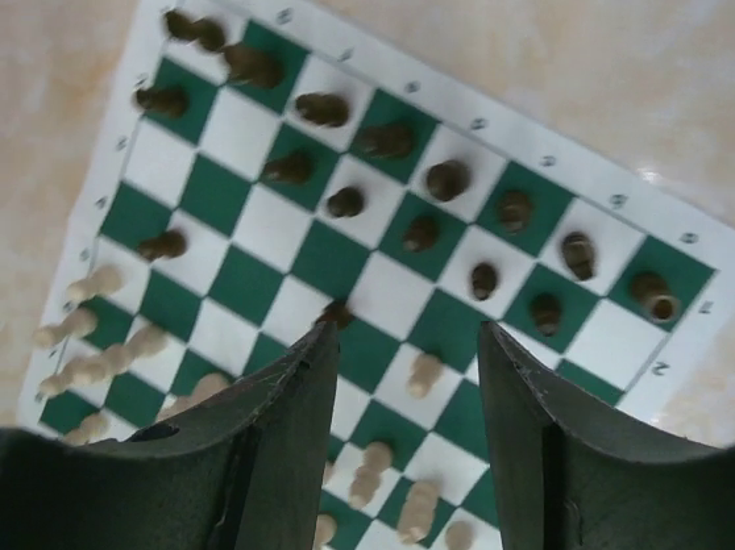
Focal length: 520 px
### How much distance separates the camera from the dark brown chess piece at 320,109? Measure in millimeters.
It's about 229 millimeters away.

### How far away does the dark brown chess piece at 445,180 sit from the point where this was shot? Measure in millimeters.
It's roughly 210 millimeters from the lens.

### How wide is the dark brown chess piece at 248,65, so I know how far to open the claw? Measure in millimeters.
Approximately 15 millimeters.

